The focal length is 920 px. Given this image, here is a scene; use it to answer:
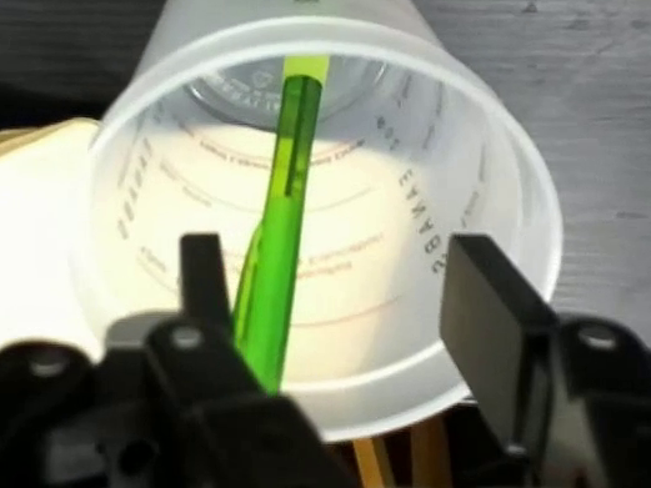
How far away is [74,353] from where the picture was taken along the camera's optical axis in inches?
4.65

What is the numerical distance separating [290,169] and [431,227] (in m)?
0.037

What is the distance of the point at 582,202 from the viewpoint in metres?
0.310

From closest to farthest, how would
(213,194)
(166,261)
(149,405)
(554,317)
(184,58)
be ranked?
1. (149,405)
2. (554,317)
3. (184,58)
4. (166,261)
5. (213,194)

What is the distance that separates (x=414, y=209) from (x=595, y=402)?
0.420 feet

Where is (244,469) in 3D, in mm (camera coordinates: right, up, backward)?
(-8, -23, -93)

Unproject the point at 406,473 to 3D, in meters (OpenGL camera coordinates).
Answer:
(0.085, -0.255, -1.071)

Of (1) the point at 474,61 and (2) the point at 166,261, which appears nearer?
(2) the point at 166,261

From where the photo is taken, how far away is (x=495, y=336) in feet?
0.488

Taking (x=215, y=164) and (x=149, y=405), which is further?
(x=215, y=164)

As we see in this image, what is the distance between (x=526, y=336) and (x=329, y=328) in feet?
0.298

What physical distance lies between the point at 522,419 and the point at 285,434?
0.054 meters

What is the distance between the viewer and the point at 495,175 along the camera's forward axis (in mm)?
200

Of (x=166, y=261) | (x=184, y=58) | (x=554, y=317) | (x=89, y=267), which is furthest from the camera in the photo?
(x=166, y=261)

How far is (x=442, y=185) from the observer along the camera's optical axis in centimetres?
22.8

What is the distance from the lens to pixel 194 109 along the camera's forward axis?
0.893 ft

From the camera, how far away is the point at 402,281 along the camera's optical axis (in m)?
0.227

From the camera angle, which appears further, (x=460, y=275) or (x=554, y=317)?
(x=460, y=275)

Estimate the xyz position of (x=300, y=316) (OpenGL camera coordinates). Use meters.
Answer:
(-0.007, -0.018, -0.229)

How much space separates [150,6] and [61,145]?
49 millimetres

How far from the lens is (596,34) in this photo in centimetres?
27.6

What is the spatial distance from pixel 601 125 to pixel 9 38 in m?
0.181

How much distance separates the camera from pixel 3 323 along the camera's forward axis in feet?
1.029
